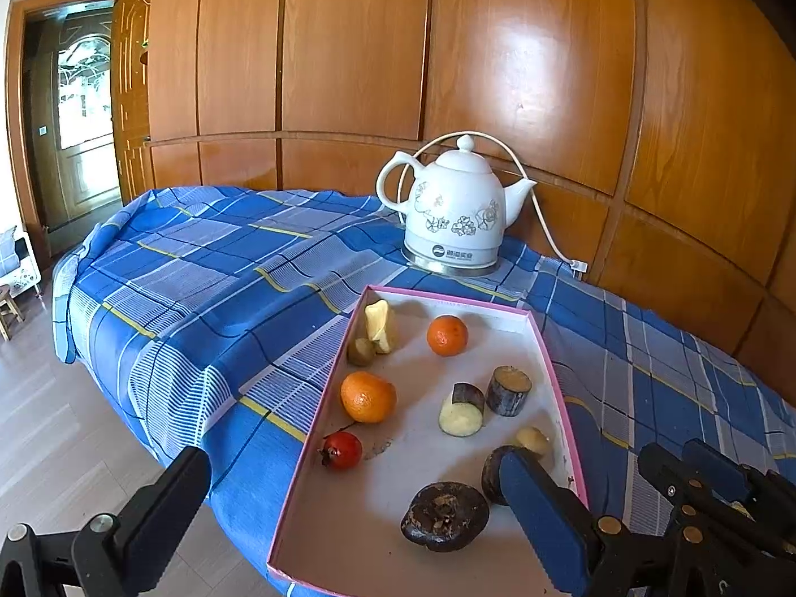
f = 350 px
### Considering the gripper fingers open to 5 centimetres, is the small red fruit at x=343, y=451 too wide to fit between them? Write 1 for yes and 0 for no.
0

### is the small red fruit at x=343, y=451 closer to the camera than the white floral kettle or farther? one word please
closer

### Measured from the white floral kettle, is the pink-rimmed white tray at x=340, y=540 up or down in the camera frame?
down

### The white floral kettle is staying where it is; to get the pink-rimmed white tray at x=340, y=540 there, must it go farther from the camera or closer to it?
farther

### The white floral kettle is the goal: which vertical direction on screen gets the small red fruit at x=343, y=451 there?
up

